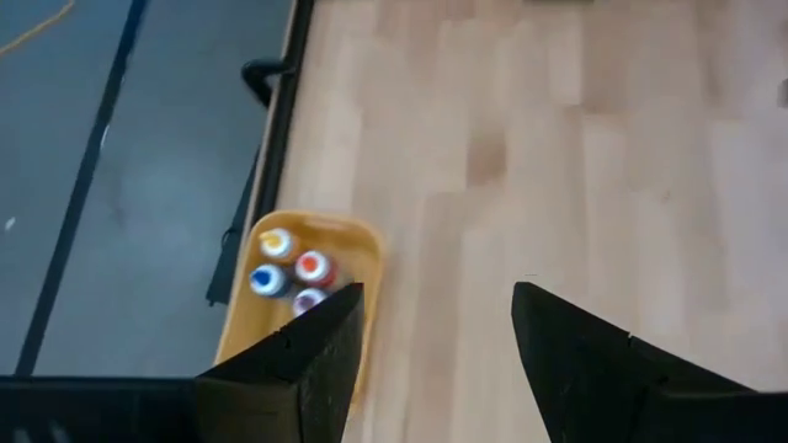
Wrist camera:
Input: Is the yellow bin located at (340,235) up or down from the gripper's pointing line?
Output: down
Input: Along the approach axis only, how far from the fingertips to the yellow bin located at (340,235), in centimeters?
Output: 33.1 centimeters
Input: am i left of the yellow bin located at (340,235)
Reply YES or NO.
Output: NO
